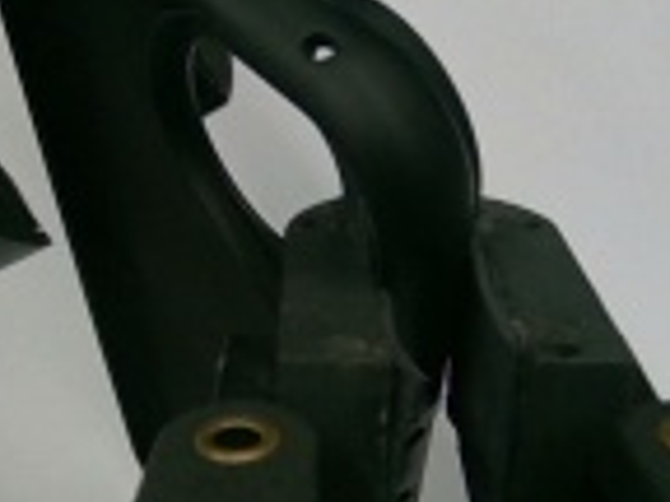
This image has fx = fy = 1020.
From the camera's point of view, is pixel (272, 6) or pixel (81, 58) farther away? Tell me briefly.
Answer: Pixel (81, 58) sits farther back.
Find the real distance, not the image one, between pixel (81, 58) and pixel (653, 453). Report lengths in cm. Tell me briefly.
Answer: Approximately 7.8 centimetres.
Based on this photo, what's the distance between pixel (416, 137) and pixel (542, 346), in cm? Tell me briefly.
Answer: The distance is about 2.1 centimetres.
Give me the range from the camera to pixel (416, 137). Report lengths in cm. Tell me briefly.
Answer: I'd say 8.6 centimetres.
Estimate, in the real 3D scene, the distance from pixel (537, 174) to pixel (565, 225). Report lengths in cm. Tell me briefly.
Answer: Looks like 2.3 centimetres.
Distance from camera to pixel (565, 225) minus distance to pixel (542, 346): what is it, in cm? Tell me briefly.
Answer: Pixel (565, 225) sits 24.2 centimetres further back.
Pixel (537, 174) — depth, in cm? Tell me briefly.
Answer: That's 33.4 centimetres.
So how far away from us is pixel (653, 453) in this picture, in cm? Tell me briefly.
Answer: Roughly 7.0 centimetres from the viewpoint.
